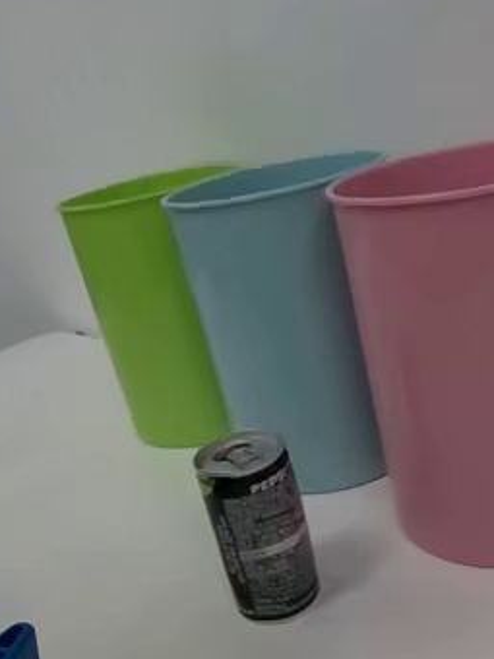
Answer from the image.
I'd like the distance from the camera to the point at x=41, y=190. In centimetres, please.
Answer: 106.6 cm
I'd like the distance from the camera to the point at x=369, y=171. In centimetres, please.
Answer: 48.8 cm
I'd like the distance from the camera to the point at x=217, y=373. In centimetres, please.
Answer: 58.6 cm
I'd like the distance from the camera to the point at x=173, y=64. In centimetres, please.
Answer: 76.3 cm
I'd like the distance from the camera to the point at x=398, y=297. In centimetres, please.
Answer: 39.9 cm
I'd like the distance from the camera to the point at x=272, y=39. In centimetres, please.
Answer: 65.4 cm
how far away is the point at x=233, y=61 from the camera in this shot
In centimetres, please.
Answer: 69.8 cm
